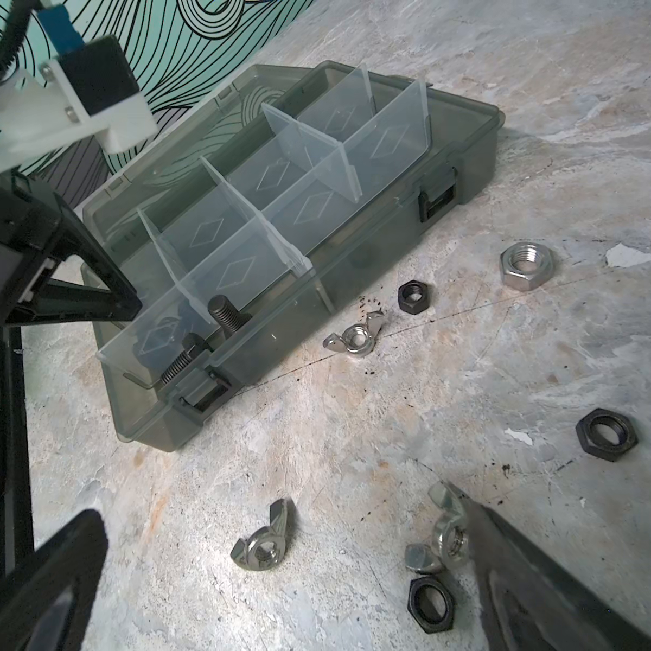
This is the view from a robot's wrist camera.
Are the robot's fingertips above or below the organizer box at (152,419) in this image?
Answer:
Below.
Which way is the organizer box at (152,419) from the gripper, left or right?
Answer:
left
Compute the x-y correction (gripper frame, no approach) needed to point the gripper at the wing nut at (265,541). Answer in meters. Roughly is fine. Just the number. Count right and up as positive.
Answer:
-0.01, -0.09
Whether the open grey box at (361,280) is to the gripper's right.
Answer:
Yes.
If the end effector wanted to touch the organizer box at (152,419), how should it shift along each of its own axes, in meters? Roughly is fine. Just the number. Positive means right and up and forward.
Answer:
-0.07, -0.06, 0.11
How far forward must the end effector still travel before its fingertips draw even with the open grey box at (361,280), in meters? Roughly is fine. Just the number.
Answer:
0.17
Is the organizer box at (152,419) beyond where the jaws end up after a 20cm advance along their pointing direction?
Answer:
No.
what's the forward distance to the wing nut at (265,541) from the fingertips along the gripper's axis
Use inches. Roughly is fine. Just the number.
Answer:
2
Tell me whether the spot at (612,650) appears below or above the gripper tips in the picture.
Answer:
Below.
